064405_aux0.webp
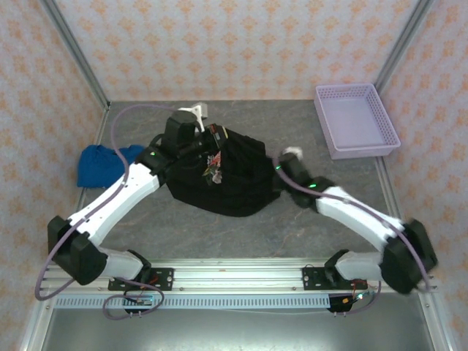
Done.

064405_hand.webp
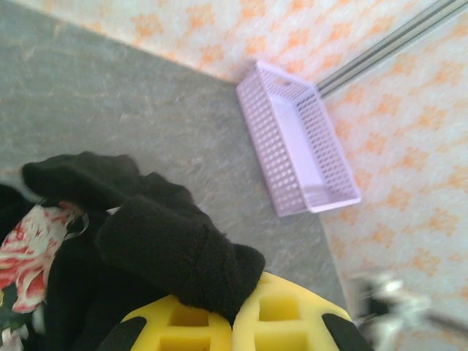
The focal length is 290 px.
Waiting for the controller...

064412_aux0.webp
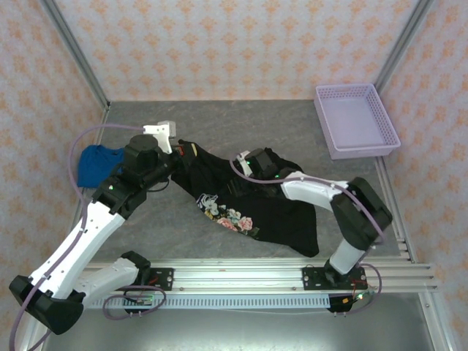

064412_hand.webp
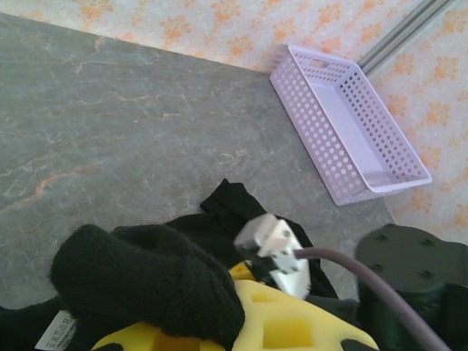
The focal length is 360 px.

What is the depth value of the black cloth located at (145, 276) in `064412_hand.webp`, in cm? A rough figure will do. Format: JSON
{"estimate_cm": 7}
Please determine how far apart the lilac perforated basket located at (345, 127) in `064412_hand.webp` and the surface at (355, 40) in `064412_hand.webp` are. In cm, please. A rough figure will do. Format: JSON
{"estimate_cm": 19}
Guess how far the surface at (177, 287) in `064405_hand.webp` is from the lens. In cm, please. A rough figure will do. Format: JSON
{"estimate_cm": 7}
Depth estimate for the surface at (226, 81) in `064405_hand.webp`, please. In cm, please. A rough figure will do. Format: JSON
{"estimate_cm": 65}
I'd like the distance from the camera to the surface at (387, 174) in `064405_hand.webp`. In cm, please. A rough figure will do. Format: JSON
{"estimate_cm": 67}
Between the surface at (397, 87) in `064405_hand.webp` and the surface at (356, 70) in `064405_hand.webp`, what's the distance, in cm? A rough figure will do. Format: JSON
{"estimate_cm": 11}
